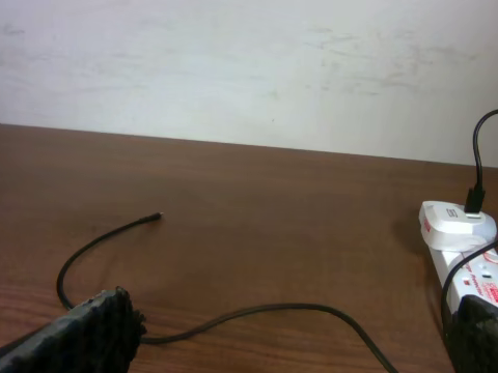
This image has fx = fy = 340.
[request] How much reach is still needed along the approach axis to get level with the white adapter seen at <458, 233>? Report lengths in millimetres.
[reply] 219 millimetres in the pointing direction.
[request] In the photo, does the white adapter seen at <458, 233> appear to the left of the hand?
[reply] no
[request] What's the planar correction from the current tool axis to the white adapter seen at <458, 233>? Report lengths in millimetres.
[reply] It's 162 millimetres to the right and 115 millimetres down in the gripper's frame.
